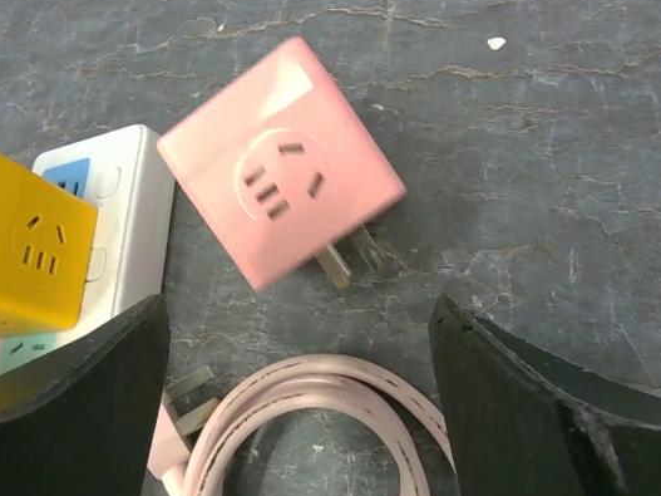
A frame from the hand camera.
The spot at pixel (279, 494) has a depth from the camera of 19.8 centimetres.
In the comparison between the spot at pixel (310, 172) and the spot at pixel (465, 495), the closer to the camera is the spot at pixel (465, 495).
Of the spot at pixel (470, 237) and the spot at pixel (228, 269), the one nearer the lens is the spot at pixel (470, 237).
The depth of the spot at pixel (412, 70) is 24.2 centimetres.
